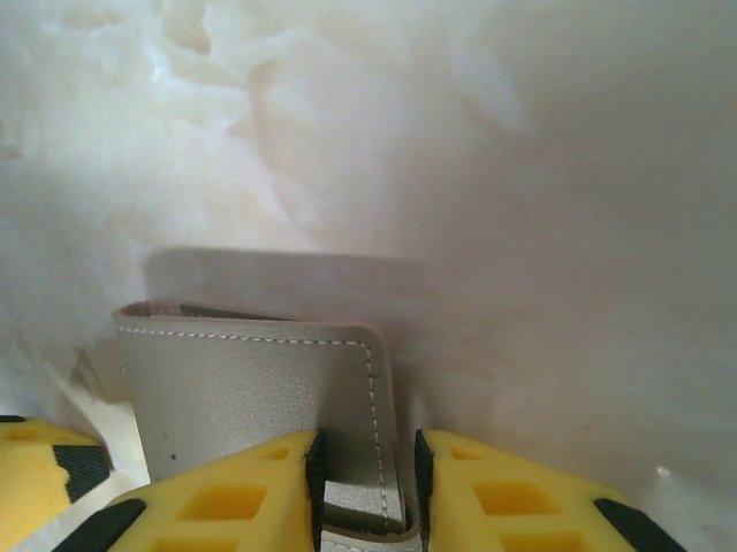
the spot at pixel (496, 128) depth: 0.077 m.
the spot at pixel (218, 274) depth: 0.115 m.
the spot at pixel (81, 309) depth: 0.149 m.
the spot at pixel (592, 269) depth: 0.076 m.
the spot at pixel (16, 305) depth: 0.167 m.
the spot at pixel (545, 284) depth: 0.080 m.
